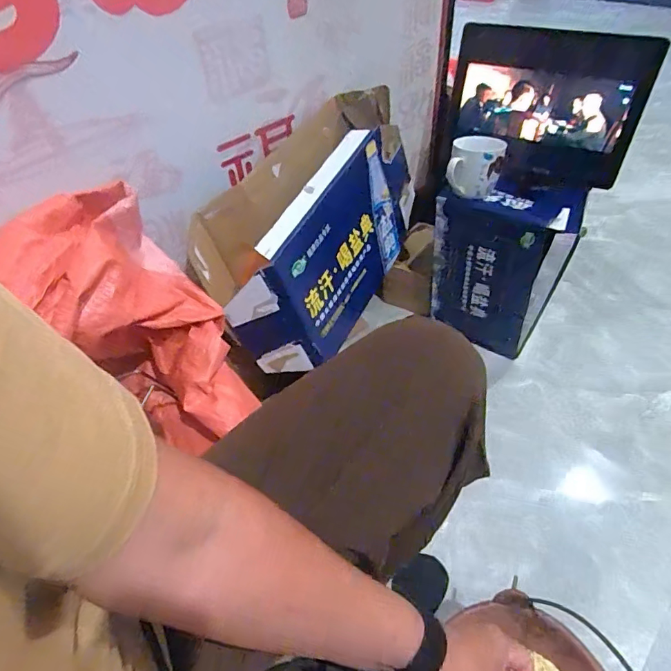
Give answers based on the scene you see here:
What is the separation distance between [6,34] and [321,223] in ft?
1.319

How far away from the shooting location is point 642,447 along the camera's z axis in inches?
32.30

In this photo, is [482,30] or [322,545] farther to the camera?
[482,30]

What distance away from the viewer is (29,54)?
48.0 centimetres

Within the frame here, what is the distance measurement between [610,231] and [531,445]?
0.764m

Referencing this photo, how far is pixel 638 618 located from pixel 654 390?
17.25 inches

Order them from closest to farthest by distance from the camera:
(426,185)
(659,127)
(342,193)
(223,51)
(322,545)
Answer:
(322,545) → (223,51) → (342,193) → (426,185) → (659,127)

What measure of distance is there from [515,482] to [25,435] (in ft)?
2.582

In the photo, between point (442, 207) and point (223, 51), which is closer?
point (223, 51)

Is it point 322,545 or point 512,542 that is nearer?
point 322,545

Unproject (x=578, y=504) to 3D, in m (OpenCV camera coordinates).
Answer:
(0.395, 0.275, 0.759)

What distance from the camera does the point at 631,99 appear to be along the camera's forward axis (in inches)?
28.78

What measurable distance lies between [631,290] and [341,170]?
0.857 metres

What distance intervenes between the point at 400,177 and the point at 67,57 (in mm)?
560

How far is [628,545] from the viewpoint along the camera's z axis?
71.7 centimetres

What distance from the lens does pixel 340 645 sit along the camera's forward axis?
311mm

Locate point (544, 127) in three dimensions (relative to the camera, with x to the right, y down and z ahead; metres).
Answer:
(0.362, -0.361, 0.810)

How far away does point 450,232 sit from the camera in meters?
0.853

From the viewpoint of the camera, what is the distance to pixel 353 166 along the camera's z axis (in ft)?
2.442

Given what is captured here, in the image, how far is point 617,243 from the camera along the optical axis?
4.134 feet

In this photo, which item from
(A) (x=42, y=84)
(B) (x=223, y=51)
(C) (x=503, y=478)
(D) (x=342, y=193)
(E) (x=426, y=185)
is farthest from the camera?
(E) (x=426, y=185)

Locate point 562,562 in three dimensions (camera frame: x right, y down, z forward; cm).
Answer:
(34.4, 34.5, 70.9)

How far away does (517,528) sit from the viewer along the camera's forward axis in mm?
753
